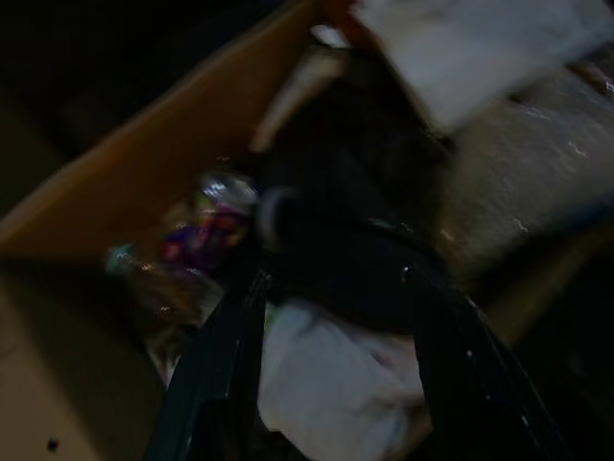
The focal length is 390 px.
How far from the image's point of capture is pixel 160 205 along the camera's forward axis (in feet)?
1.129

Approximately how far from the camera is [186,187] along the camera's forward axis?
349 millimetres

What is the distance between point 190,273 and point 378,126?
0.605 ft

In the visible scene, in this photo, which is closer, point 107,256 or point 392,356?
point 392,356

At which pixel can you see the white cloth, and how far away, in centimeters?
[336, 385], 22.9 centimeters

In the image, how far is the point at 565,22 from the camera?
262mm

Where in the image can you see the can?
[216, 216]

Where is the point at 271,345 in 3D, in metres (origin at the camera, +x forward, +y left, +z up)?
(0.255, 0.025, -0.075)

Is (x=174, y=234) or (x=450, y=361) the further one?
(x=174, y=234)

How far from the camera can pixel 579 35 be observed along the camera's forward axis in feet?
0.850

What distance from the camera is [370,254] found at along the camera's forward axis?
0.872 feet

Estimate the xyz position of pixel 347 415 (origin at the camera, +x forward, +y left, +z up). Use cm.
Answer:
(22.2, -2.1, -10.5)

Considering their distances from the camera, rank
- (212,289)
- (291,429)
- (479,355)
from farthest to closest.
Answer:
(212,289) > (291,429) > (479,355)

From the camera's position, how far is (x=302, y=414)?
224 millimetres

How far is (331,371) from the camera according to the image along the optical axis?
0.234 meters

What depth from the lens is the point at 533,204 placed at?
0.263 meters

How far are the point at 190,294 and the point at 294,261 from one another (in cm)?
9.2

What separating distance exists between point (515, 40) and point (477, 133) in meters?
0.062

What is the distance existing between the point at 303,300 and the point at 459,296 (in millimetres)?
187
